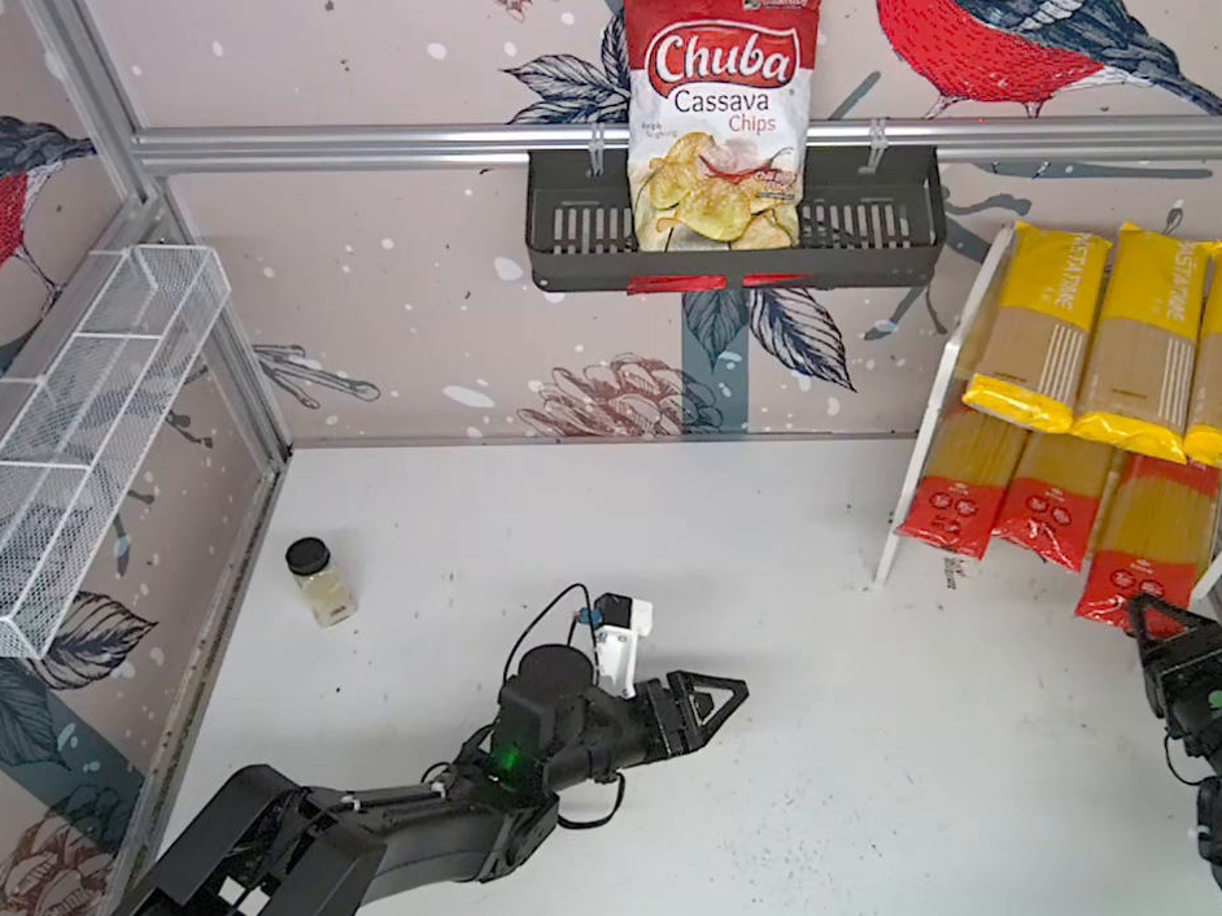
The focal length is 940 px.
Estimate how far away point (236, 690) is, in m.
1.01
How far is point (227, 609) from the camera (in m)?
1.14
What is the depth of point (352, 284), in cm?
109.6
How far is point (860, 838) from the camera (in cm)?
89.7
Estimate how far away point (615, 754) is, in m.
0.76
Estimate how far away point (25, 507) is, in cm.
75.5
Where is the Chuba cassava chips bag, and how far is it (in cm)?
(718, 140), 87.9 cm
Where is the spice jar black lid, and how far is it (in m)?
(319, 581), 0.999 m
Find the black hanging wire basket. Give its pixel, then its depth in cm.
(865, 210), 96.2 cm
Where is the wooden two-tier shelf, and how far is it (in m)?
(934, 415), 0.876 m
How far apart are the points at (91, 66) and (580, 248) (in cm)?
47.3
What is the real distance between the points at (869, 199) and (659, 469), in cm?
45.6
